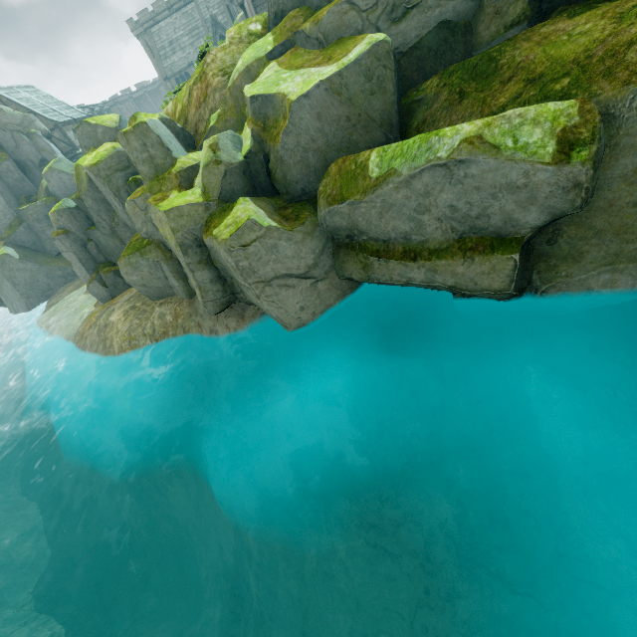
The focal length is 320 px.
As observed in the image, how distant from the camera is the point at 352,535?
10141 millimetres

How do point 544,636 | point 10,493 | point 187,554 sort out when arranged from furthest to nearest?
point 10,493 > point 187,554 > point 544,636

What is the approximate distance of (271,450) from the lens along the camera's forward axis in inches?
431

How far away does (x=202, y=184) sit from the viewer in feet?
35.8

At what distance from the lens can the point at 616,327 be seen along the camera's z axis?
828 cm

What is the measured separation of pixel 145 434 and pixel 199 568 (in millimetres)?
7295

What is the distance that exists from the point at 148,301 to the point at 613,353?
60.2 ft

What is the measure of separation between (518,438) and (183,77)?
7372cm

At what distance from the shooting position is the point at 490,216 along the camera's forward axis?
7.44m

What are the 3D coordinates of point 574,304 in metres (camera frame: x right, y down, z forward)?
(6.65, -0.37, 8.27)

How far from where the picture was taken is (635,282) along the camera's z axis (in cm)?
739

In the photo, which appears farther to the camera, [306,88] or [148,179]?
[148,179]

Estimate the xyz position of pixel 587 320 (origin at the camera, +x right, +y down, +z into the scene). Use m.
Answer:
(7.21, 0.07, 8.53)

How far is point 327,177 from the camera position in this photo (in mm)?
9828

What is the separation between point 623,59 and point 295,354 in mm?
11171

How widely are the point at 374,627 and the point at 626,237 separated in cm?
1202

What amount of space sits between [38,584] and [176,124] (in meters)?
22.9

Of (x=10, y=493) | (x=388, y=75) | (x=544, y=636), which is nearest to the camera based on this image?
(x=544, y=636)

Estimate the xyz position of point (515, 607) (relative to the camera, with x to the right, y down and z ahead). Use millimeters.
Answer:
(4407, 6482, 7141)

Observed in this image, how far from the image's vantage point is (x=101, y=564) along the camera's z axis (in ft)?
55.5

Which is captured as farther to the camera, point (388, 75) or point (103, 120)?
point (103, 120)

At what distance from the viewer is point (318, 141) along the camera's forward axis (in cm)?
1015

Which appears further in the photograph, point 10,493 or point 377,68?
point 10,493
